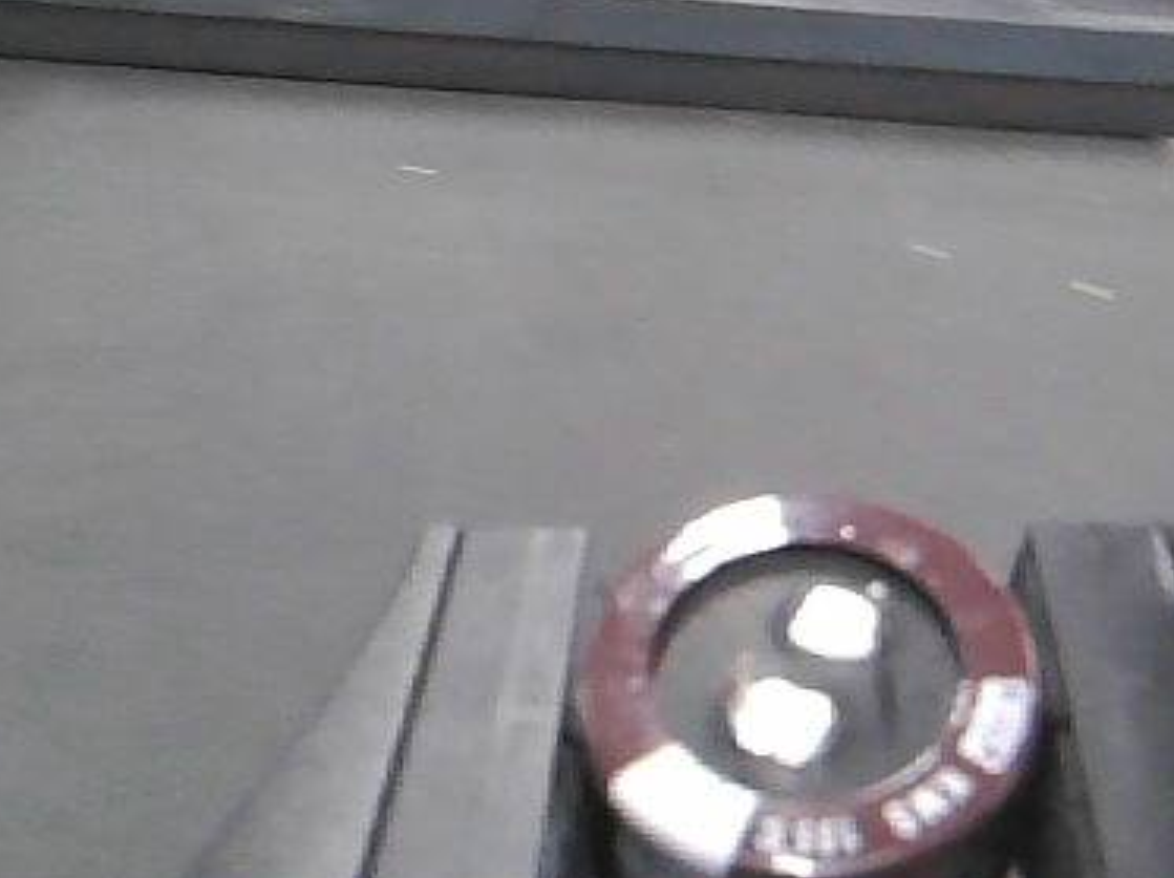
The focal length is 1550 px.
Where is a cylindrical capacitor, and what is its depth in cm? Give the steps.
Position in the image: (810, 678)
Opposite edges: (590, 759), (1030, 759)
Size in the image = 1030 - 590 = 440 px
Actual size: about 2.6 cm
Distance from the camera = focal length * actual size / size in the image = 1550 * 2.6 / 440 = 9.2 cm
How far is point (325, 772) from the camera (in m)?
0.089
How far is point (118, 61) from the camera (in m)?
0.968
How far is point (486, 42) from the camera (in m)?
0.961
